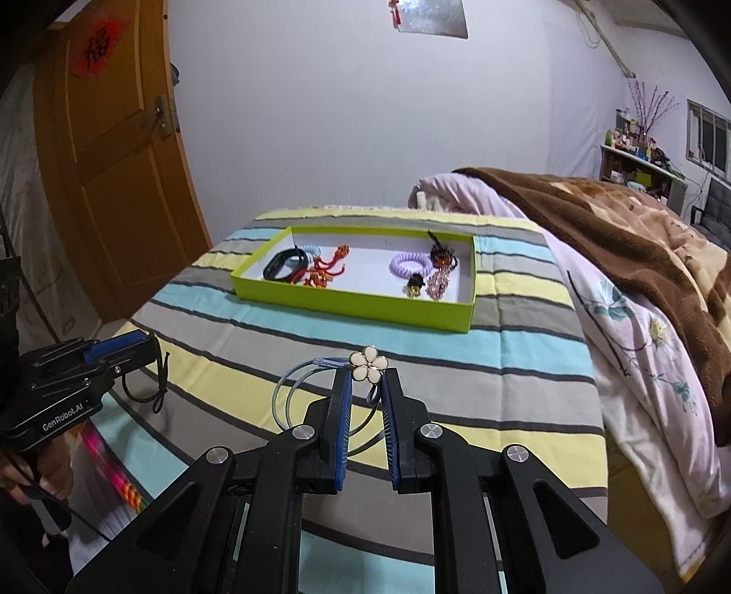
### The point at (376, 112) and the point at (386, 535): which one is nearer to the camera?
That's the point at (386, 535).

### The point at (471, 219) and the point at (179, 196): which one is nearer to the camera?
That's the point at (471, 219).

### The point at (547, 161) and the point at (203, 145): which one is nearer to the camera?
That's the point at (203, 145).

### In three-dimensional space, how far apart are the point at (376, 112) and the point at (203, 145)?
87.1cm or so.

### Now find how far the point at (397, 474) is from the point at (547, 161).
About 203.7cm apart.

